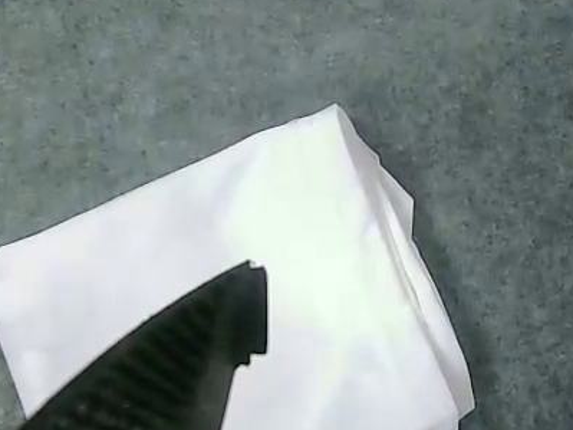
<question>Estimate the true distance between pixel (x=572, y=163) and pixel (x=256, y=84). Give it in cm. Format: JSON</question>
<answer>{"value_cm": 14.8}</answer>
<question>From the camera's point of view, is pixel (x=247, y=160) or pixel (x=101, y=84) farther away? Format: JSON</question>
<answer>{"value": "pixel (x=101, y=84)"}</answer>
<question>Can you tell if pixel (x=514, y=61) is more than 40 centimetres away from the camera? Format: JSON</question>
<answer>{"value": false}</answer>
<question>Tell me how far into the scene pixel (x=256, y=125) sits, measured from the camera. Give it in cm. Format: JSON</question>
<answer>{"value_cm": 29.8}</answer>
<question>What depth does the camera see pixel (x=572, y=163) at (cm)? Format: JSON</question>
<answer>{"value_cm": 29.0}</answer>
